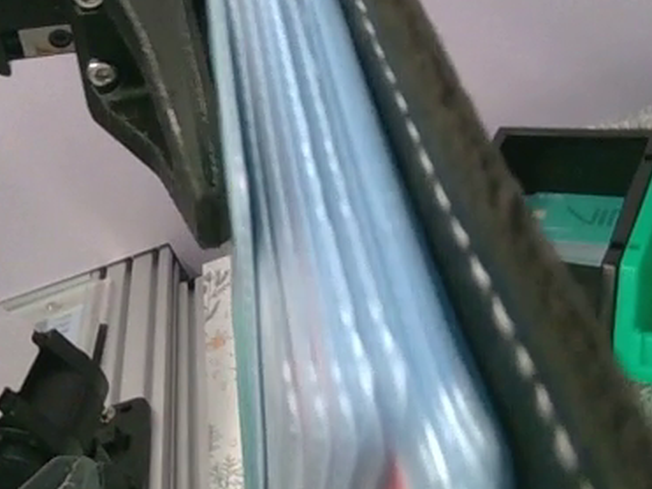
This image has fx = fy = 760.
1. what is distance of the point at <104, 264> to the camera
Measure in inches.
Approximately 30.5in
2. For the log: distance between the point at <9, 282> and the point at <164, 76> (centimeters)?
Approximately 71.7cm
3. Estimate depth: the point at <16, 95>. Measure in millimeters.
Approximately 648mm
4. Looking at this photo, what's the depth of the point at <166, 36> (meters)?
Approximately 0.125m
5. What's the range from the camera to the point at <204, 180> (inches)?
Approximately 4.7in
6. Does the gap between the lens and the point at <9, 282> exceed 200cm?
No
